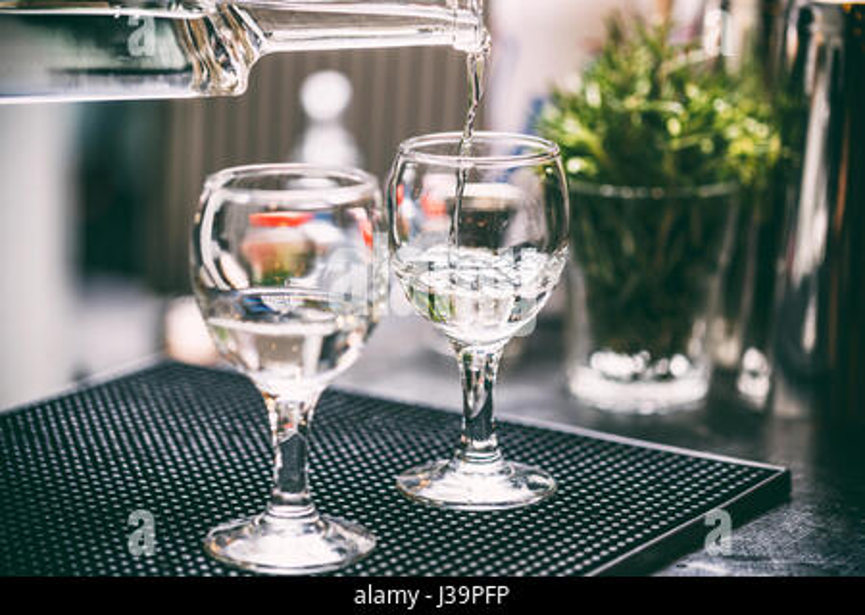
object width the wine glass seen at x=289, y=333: 42 mm
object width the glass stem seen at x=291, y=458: 9 mm
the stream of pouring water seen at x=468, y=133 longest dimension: 82 mm
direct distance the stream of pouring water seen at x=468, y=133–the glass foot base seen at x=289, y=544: 136 mm
